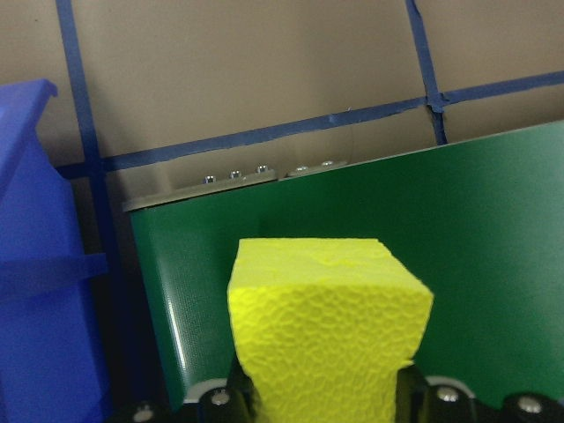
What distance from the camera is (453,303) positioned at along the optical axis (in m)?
0.218

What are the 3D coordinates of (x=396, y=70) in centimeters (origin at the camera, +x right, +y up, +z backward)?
(8.0, 10.2, -29.5)

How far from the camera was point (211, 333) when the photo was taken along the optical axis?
0.206 meters

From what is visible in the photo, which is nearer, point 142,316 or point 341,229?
point 341,229

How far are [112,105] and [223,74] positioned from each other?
0.256 ft

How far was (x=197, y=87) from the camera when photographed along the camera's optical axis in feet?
0.925

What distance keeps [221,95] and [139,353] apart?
181mm

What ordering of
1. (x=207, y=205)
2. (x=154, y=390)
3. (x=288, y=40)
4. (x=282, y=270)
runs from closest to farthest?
1. (x=282, y=270)
2. (x=207, y=205)
3. (x=154, y=390)
4. (x=288, y=40)

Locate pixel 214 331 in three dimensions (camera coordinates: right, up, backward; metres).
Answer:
(-0.036, -0.060, -0.206)

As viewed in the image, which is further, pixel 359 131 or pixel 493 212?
pixel 359 131

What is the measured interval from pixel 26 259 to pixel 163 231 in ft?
0.198

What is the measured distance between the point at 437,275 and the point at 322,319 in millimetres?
115

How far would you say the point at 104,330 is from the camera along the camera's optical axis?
263mm

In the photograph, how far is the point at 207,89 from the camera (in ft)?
0.926

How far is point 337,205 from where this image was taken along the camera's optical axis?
8.48 inches

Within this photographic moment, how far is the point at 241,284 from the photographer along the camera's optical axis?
0.127 metres

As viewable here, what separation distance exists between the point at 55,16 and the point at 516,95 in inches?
13.13

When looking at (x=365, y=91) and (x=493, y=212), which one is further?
(x=365, y=91)

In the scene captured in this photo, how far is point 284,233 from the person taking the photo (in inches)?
8.34

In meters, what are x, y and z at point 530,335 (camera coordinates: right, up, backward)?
(0.133, -0.067, -0.220)

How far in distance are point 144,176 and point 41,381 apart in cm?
14.0

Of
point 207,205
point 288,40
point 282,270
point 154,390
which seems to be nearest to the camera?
point 282,270

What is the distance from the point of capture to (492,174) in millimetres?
225
